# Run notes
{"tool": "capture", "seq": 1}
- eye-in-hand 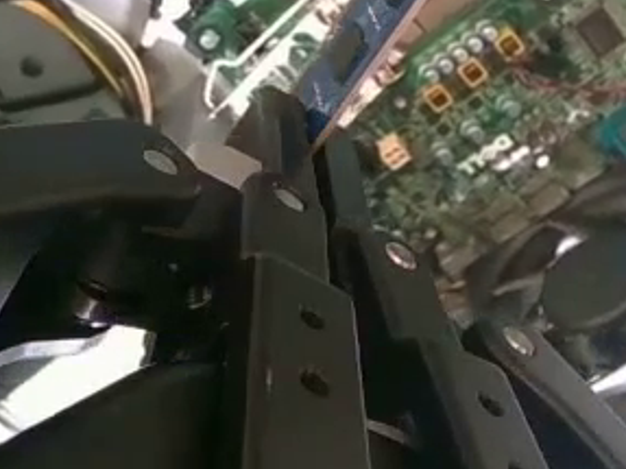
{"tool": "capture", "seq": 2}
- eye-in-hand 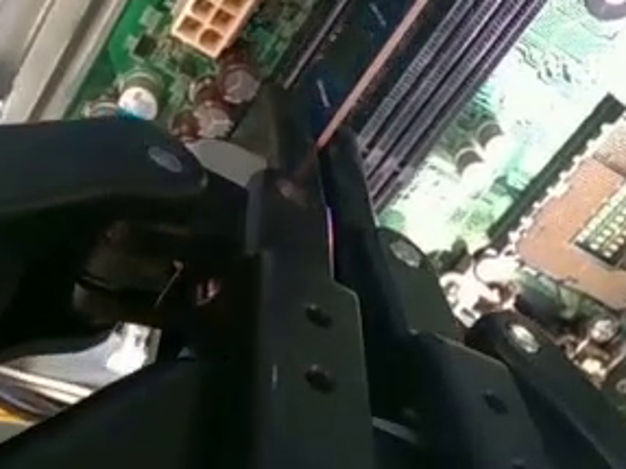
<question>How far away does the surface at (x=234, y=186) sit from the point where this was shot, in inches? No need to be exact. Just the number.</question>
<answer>5</answer>
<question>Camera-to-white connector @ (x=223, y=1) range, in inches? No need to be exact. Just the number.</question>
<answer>6</answer>
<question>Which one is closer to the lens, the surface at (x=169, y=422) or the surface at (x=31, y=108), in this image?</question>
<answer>surface at (x=169, y=422)</answer>
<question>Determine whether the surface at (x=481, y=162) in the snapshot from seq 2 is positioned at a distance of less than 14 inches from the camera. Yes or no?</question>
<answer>yes</answer>
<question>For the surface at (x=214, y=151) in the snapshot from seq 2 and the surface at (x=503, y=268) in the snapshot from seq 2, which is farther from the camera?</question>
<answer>surface at (x=503, y=268) in the snapshot from seq 2</answer>
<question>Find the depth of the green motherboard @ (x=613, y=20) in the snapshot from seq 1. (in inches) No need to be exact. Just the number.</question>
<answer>14</answer>
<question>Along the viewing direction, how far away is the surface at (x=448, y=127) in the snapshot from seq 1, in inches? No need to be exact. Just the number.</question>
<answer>15</answer>
